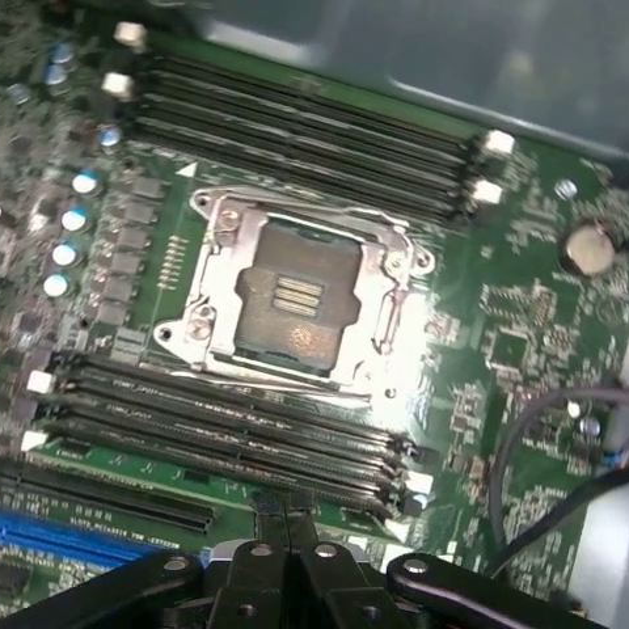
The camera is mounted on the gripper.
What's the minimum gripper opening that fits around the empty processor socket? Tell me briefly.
8.4 cm or so.
